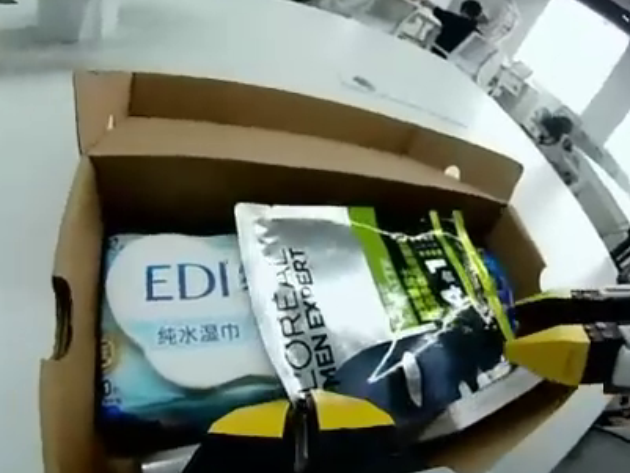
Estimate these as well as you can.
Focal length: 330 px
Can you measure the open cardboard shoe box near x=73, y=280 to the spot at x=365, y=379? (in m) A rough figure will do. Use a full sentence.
The straight-line distance between the open cardboard shoe box near x=73, y=280 and the spot at x=365, y=379 is 0.12 m.
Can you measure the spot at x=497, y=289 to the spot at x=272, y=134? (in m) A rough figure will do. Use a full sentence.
The straight-line distance between the spot at x=497, y=289 and the spot at x=272, y=134 is 0.21 m.
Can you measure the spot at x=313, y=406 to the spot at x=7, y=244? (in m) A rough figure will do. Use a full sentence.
The straight-line distance between the spot at x=313, y=406 and the spot at x=7, y=244 is 0.22 m.
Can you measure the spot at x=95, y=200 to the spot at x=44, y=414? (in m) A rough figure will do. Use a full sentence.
The straight-line distance between the spot at x=95, y=200 and the spot at x=44, y=414 is 0.10 m.
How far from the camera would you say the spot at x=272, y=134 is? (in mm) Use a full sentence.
From where the picture was taken, the spot at x=272, y=134 is about 274 mm away.
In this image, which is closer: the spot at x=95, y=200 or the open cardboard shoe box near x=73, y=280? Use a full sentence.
Between the spot at x=95, y=200 and the open cardboard shoe box near x=73, y=280, the one more in the foreground is the open cardboard shoe box near x=73, y=280.
